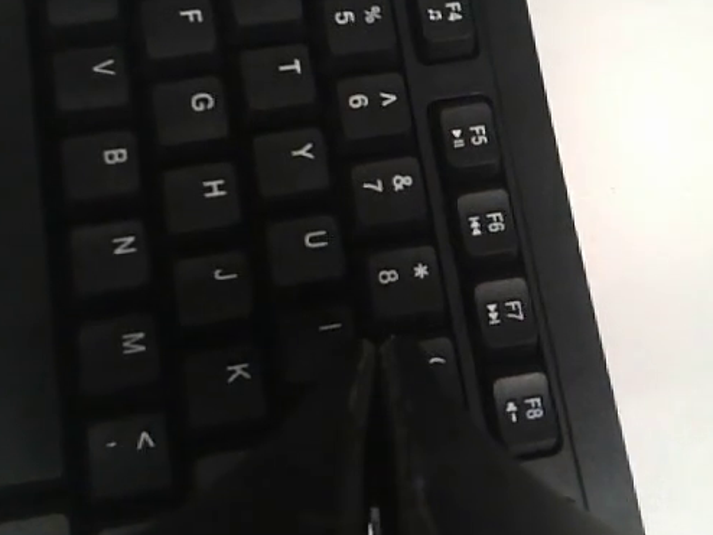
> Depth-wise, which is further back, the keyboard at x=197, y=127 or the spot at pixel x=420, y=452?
keyboard at x=197, y=127
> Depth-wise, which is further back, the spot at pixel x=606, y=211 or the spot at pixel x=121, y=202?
spot at pixel x=606, y=211
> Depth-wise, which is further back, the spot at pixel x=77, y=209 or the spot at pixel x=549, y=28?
spot at pixel x=549, y=28
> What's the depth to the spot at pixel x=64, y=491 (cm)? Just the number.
14
